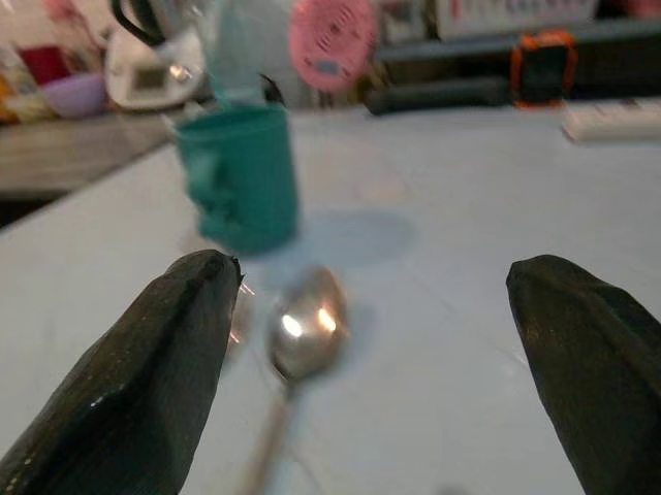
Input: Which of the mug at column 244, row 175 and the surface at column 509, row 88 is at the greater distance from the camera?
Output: surface at column 509, row 88
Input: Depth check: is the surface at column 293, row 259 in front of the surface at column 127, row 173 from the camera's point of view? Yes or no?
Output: yes
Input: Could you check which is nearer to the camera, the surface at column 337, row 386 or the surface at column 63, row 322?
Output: surface at column 337, row 386
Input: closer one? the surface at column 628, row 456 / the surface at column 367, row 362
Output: surface at column 628, row 456
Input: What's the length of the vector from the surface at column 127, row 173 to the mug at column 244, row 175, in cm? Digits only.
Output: 36.5
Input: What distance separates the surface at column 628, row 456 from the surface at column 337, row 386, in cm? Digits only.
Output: 14.2
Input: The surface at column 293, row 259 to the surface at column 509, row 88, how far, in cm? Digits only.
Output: 42.5
